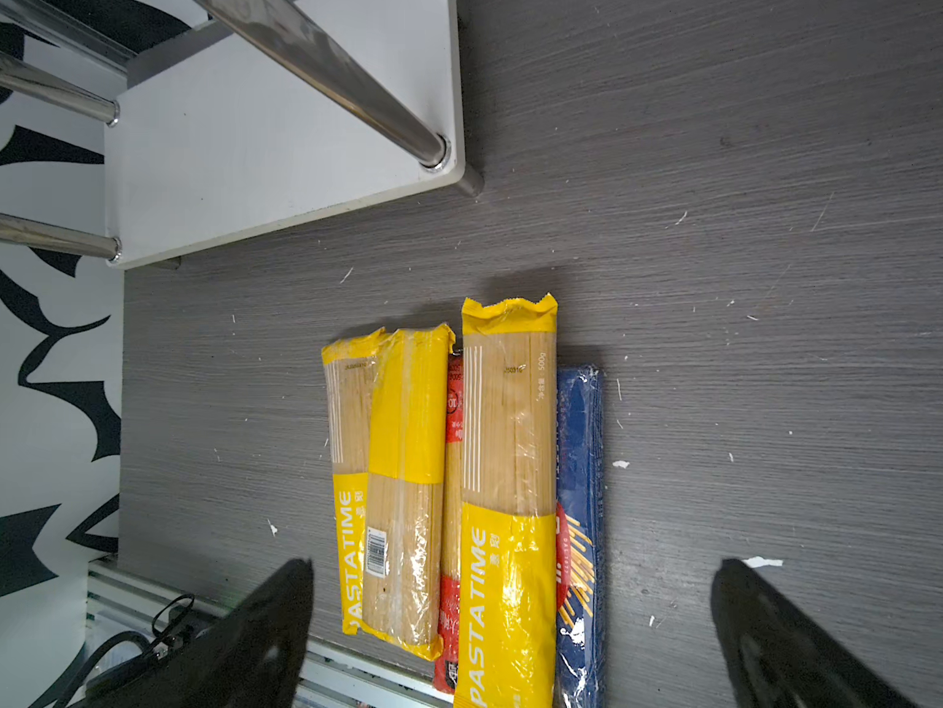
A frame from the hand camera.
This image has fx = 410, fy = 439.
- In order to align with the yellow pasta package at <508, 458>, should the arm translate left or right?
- left
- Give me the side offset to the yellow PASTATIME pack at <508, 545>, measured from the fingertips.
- 0.014 meters left
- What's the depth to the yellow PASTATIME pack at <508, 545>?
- roughly 0.312 meters
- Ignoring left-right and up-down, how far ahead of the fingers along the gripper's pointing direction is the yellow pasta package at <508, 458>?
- roughly 0.184 meters
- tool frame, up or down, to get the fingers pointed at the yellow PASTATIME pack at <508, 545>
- down
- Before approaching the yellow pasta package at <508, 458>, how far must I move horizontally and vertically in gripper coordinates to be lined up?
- 0.015 meters left and 0.129 meters down
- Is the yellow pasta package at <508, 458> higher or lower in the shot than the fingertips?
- higher
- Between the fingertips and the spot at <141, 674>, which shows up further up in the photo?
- the fingertips
